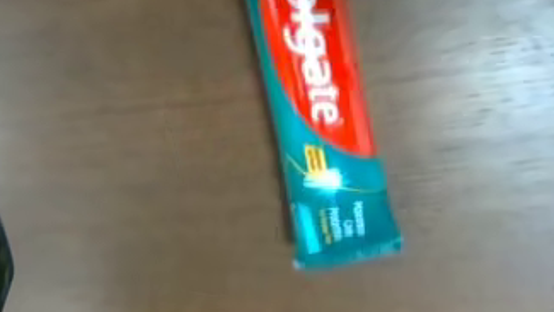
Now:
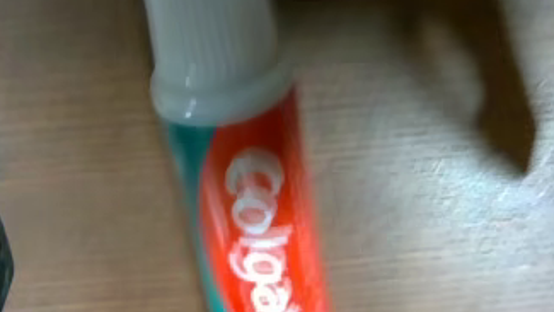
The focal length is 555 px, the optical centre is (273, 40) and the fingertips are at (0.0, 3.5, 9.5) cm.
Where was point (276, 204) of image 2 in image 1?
out of view
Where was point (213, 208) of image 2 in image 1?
out of view
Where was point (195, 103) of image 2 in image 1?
out of view
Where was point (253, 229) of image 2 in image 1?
[301, 6]
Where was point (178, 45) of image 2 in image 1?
out of view
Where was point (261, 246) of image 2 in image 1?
[309, 22]
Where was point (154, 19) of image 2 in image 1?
out of view
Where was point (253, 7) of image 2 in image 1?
out of view
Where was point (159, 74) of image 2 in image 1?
out of view
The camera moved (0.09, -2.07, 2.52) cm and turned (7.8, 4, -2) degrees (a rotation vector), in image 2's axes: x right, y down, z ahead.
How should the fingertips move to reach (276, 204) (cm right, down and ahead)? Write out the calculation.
In image 1: out of view, so can't triangulate
Estimated depth ~ 8.5 cm
Right of the camera = (x - centre x) * depth / focal length = (276 - 273) * 8.5 / 555 = 0.0 cm
Down from the camera = (y - centre y) * depth / focal length = (204 - 40) * 8.5 / 555 = 2.5 cm
Offset = (right, down, depth) - fingertips = (0.0, 2.5, 8.5) - (0.0, 3.5, 9.5) = (0.0, -1.0, -1.0) cm
Between the fingers? maybe
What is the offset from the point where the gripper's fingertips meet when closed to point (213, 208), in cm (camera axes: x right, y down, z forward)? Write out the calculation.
In image 1: out of view, so can't triangulate
Estimated depth ~ 8.5 cm
Right of the camera = (x - centre x) * depth / focal length = (213 - 273) * 8.5 / 555 = -0.9 cm
Down from the camera = (y - centre y) * depth / focal length = (208 - 40) * 8.5 / 555 = 2.6 cm
Offset = (right, down, depth) - fingertips = (-0.9, 2.6, 8.5) - (0.0, 3.5, 9.5) = (-0.9, -0.9, -1.0) cm
Between the fingers? maybe
